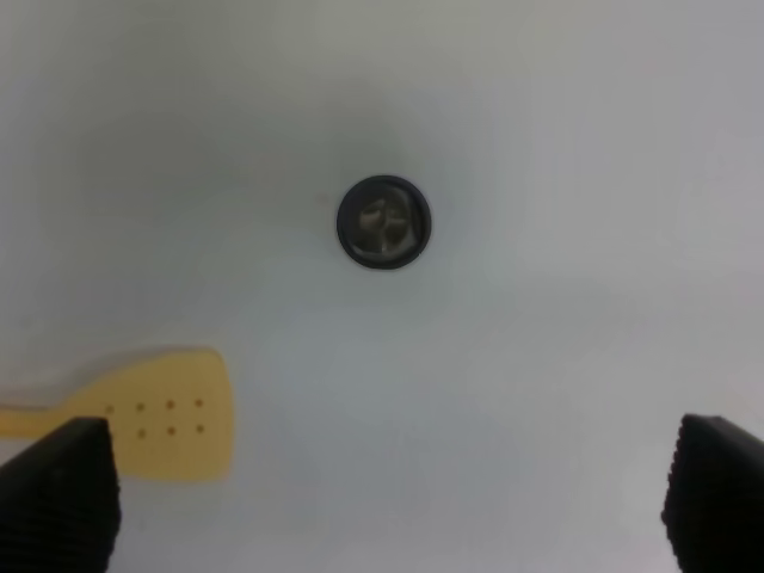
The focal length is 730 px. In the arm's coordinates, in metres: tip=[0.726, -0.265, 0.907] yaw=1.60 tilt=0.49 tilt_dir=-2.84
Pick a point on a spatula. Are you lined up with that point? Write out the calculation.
Spatula: pixel (165, 405)
Going straight down, the gripper lands at: (434, 400)
Error right in the picture ≈ -0.099 m
Error up in the picture ≈ -0.002 m
Picture right, in the arm's axes = (cos(yaw), sin(yaw)) = (cos(1.60), sin(1.60)) = (-0.029, 1.000)
Picture up, in the arm's axes = (-sin(yaw), cos(yaw)) = (-1.000, -0.029)
Move = error right × picture right + error up × picture up = -0.099 × (-0.029, 1.000) + (-0.002) × (-1.000, -0.029) = (0.005, -0.099) m
Target = tip + move = (0.726, -0.265) + (0.005, -0.099) = (0.731, -0.364) m
Distance to move = √(0.005² + (-0.099)²) = 0.099 m
Lined up (within 0.02 m)? 0.099 ≥ 0.02, so no
